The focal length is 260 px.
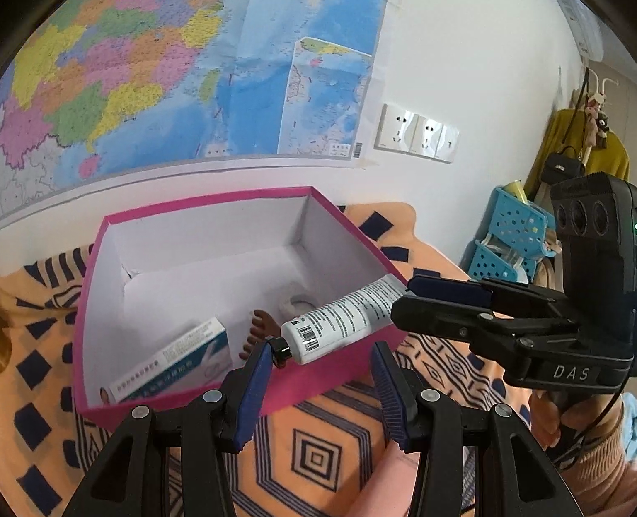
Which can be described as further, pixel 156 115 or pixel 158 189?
pixel 158 189

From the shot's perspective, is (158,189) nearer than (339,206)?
Yes

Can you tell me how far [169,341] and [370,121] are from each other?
0.436 m

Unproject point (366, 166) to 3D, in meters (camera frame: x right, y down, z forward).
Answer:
(0.087, -0.169, 0.436)

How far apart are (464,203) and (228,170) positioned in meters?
0.645

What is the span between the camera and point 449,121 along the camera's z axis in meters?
0.448

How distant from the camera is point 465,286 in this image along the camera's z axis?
0.150 metres

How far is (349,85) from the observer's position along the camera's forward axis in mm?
327

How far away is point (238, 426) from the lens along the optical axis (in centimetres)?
6.3

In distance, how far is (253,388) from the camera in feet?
0.269

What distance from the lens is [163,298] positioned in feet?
0.926

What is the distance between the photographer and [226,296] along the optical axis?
30.8 centimetres

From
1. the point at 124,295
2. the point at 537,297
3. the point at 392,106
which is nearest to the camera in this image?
the point at 537,297

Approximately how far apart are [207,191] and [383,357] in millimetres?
330

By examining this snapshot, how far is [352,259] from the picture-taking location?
30.6cm

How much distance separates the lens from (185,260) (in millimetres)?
330

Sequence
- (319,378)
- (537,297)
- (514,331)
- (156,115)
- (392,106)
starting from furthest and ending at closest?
(392,106) → (156,115) → (319,378) → (537,297) → (514,331)

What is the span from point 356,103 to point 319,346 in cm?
37.8

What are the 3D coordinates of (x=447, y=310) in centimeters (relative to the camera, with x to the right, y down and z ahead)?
(6.1, 2.4, 10.8)

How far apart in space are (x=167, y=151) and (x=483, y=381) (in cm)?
50.8

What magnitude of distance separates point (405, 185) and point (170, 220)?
0.446 meters

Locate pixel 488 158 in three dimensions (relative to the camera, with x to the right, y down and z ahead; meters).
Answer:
(0.493, -0.307, 0.588)
